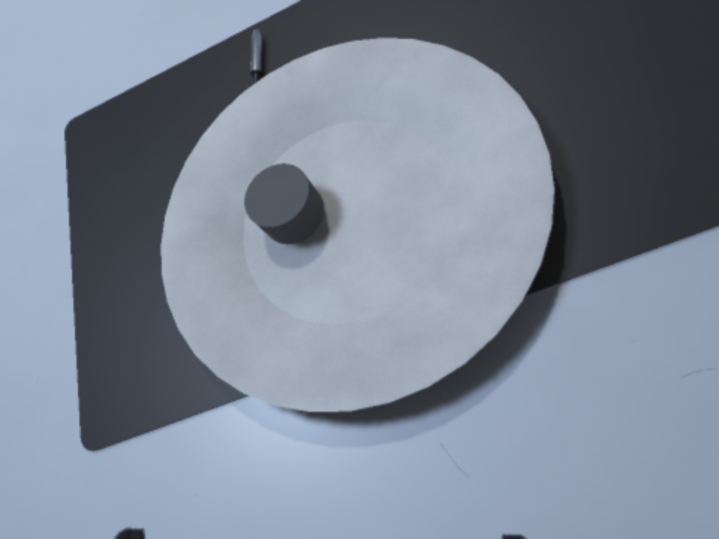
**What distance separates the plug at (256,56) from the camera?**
The plug at (256,56) is at a depth of 37.2 cm.

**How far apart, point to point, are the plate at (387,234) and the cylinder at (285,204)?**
Between the plate at (387,234) and the cylinder at (285,204), the distance is 5.6 cm.

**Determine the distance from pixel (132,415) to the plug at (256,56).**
The actual distance between pixel (132,415) and the plug at (256,56) is close to 23.8 cm.

